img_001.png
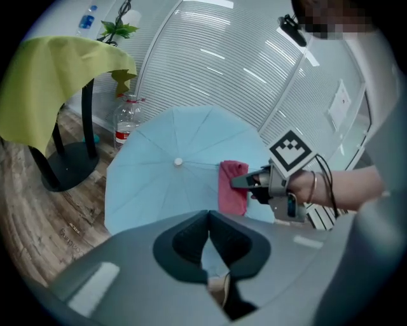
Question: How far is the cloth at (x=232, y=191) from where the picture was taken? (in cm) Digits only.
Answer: 24.6

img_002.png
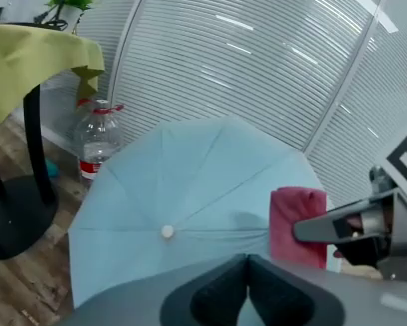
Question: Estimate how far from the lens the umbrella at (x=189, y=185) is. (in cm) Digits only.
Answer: 32.0

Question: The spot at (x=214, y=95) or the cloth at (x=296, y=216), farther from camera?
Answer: spot at (x=214, y=95)

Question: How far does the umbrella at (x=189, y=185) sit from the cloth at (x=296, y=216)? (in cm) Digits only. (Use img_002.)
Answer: 22.0

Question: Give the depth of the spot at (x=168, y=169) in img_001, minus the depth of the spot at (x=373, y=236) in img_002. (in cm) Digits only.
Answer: 18.3

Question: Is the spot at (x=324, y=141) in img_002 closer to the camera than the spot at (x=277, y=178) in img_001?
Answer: nope

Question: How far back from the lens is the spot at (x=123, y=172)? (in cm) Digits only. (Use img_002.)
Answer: 41.4

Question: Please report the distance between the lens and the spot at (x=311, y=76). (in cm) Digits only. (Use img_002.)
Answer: 56.7

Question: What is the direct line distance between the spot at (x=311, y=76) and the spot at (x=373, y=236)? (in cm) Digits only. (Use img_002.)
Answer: 78.4

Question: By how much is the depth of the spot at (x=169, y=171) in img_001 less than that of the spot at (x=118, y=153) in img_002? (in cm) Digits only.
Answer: 24.5

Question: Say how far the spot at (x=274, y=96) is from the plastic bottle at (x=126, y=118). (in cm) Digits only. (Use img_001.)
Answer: 120.6

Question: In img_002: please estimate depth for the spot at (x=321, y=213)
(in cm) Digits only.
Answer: 14.2

